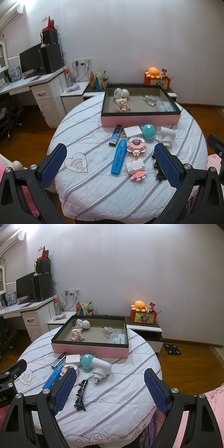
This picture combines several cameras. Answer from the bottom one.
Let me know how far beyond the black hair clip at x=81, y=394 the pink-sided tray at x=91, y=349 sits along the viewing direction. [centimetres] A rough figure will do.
Approx. 12 centimetres
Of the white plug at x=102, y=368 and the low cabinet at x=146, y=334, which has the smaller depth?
The white plug
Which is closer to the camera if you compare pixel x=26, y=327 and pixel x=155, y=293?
Pixel x=26, y=327
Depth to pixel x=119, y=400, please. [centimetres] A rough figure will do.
Approx. 23 centimetres
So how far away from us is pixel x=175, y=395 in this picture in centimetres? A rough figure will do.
Approx. 6 centimetres
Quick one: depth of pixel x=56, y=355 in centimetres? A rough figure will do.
Approx. 36 centimetres
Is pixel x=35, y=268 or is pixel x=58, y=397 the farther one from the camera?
Pixel x=35, y=268
